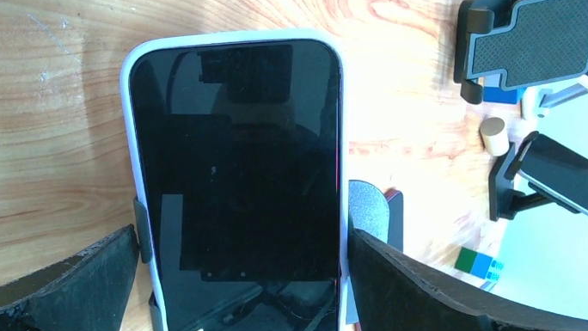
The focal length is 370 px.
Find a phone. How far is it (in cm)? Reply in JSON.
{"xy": [232, 95], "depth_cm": 11.8}
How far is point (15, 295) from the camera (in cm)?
8.0
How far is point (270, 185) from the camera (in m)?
0.13
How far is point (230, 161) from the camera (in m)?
0.12
